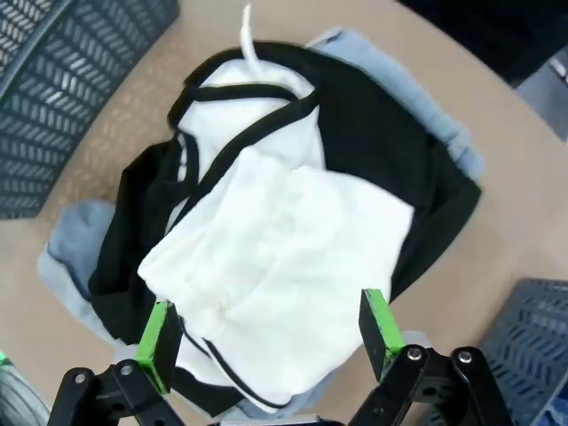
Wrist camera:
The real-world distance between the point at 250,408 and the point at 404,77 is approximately 287 millimeters.
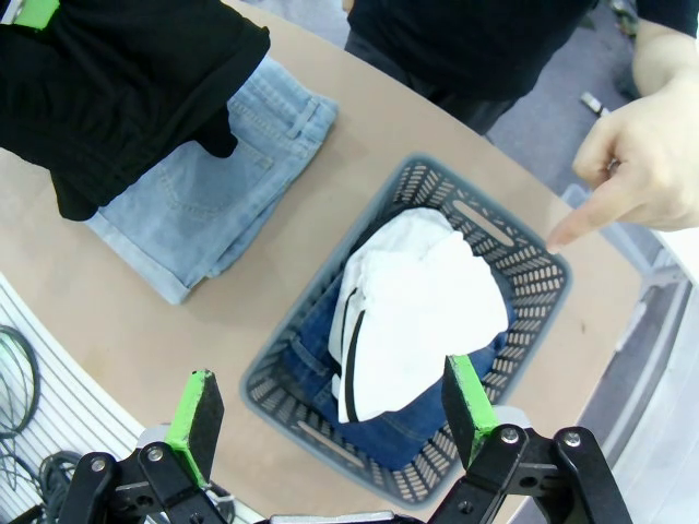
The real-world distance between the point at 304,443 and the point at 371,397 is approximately 79 millimeters.
